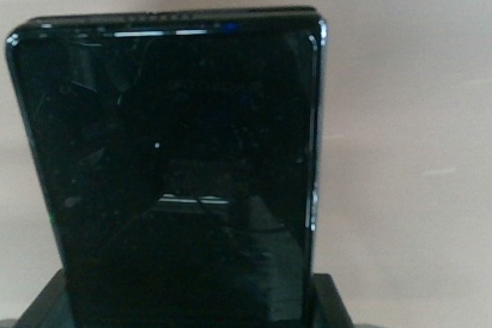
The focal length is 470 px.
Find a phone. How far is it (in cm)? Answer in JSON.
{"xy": [171, 123], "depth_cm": 11.2}
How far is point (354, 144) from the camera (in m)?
0.20
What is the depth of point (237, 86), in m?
0.11
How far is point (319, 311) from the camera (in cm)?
13.1
